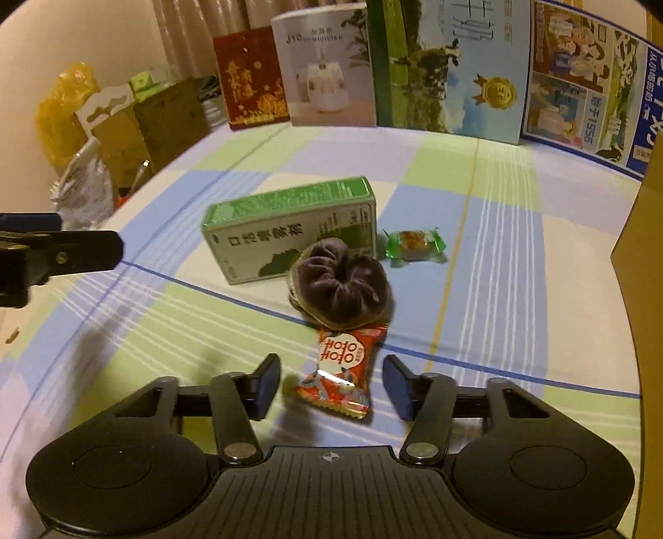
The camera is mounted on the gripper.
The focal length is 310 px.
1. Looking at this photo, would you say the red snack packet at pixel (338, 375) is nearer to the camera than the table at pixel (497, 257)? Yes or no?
yes
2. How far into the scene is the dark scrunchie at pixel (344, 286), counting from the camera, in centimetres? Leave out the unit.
17.2
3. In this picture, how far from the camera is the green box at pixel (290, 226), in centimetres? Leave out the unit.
19.7
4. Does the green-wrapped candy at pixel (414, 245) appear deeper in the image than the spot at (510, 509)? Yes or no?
yes
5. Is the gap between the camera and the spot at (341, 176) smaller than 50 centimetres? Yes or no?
yes
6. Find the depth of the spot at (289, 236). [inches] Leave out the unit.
7.9
